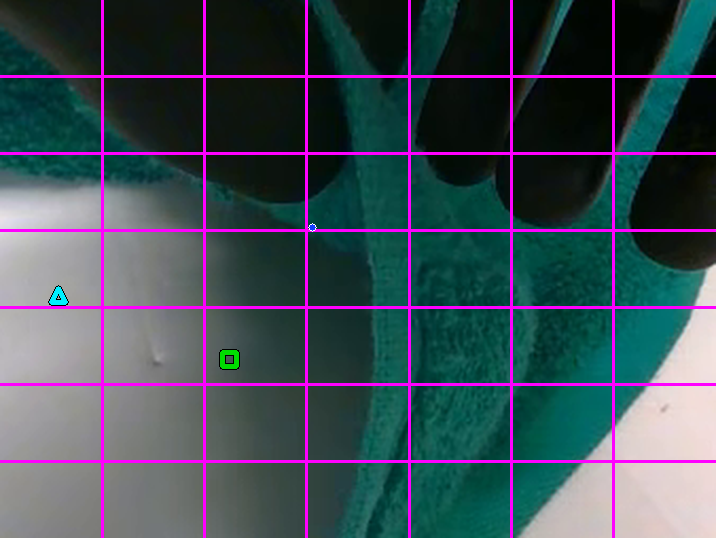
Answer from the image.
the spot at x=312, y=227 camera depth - 17.4 centimetres
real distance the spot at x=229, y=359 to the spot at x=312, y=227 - 3.5 centimetres
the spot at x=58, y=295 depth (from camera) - 15.0 centimetres
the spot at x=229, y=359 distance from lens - 15.4 centimetres
